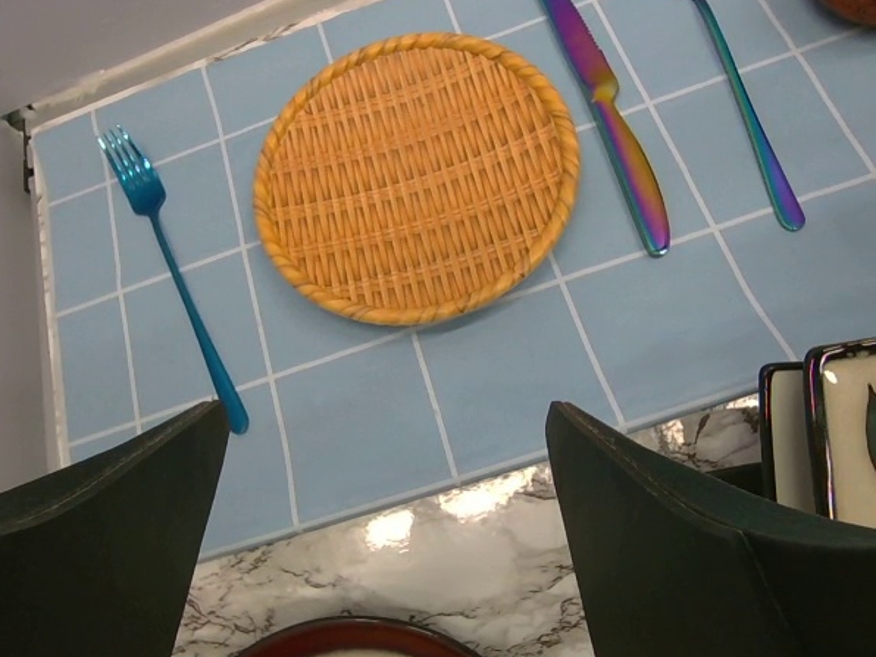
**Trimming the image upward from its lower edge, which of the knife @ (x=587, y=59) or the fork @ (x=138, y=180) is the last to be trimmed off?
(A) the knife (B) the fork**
(A) the knife

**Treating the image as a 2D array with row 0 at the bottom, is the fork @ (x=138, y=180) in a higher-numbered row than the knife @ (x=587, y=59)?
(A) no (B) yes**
(A) no

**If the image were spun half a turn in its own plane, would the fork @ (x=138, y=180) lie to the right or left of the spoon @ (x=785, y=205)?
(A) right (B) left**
(A) right

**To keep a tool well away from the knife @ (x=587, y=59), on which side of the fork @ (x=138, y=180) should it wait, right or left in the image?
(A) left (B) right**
(A) left

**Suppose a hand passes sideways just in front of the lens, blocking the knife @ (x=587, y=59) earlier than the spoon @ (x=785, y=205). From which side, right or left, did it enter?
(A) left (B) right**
(A) left

